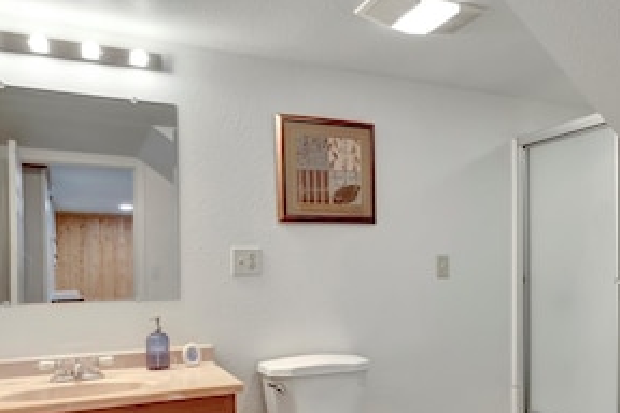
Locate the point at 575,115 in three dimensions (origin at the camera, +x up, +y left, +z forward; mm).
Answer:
(529, -1517, 3347)

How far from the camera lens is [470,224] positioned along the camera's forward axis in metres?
3.07

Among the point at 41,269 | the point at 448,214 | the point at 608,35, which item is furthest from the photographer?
the point at 448,214

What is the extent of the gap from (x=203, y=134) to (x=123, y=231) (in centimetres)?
50

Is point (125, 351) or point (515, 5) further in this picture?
point (125, 351)

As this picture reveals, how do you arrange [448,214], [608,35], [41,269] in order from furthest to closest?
1. [448,214]
2. [41,269]
3. [608,35]

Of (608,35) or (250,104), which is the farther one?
(250,104)

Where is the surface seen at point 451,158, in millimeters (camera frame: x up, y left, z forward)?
(242, -720, 3060)

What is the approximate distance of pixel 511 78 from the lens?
2.88 m

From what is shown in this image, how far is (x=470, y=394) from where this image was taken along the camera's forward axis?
2991 mm

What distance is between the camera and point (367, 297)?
9.41 feet

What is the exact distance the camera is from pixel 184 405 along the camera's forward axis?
6.83 ft

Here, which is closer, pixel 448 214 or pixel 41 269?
pixel 41 269

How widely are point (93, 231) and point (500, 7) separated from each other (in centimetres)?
173

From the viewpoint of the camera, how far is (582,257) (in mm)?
2719

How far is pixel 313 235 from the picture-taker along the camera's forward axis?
2.82 m

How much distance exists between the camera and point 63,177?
102 inches

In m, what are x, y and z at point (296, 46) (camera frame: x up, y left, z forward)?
(0.64, 0.03, 2.67)

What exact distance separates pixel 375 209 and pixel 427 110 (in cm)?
57

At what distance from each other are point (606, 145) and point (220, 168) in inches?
66.1

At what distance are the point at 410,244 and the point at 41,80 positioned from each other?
5.28ft

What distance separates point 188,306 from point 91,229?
0.46m

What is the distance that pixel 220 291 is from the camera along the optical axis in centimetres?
268
